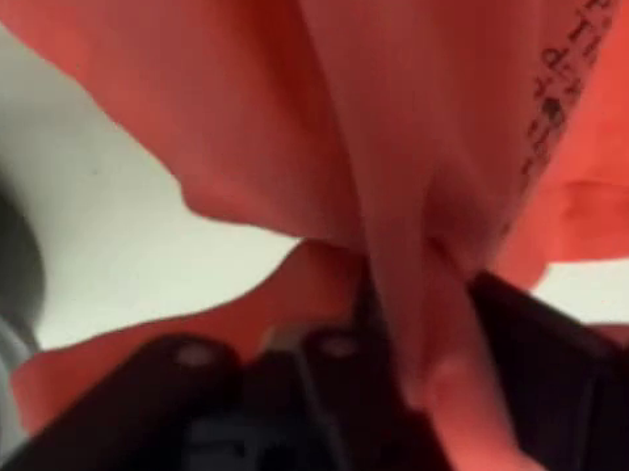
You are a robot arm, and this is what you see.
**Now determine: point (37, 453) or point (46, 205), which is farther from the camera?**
point (46, 205)

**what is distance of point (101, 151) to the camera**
30.9 centimetres

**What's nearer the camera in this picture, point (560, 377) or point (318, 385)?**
point (318, 385)

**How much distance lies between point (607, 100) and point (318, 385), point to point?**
19.2 centimetres

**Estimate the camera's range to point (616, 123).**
28.1 centimetres

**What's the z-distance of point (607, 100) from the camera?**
27.9 centimetres

